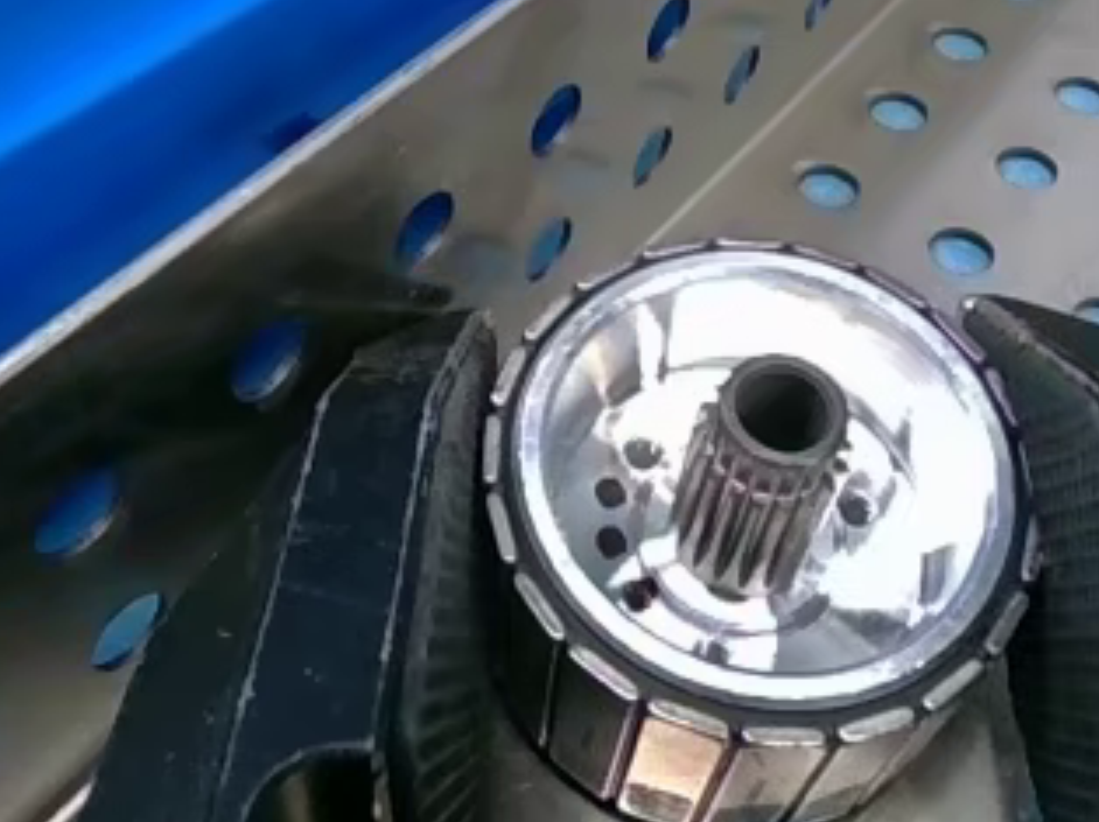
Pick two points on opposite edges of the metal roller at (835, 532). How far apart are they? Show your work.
True size ≈ 3.3 cm
Endpoints: (498, 553), (1029, 521)
Size in the image = sqrt((1029 - 498)^2 + (553 - 521)^2) = 532 px
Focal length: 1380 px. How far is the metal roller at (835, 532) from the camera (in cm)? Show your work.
Depth = focal length * true size / size in the image = 1380 * 3.3 / 532 = 8.6 cm
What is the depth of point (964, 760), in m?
0.10
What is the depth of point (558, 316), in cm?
9.4
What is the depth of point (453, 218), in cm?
10.7
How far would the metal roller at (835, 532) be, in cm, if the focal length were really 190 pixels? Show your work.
Depth = focal length * true size / size in the image = 190 * 3.3 / 532 = 1.2 cm
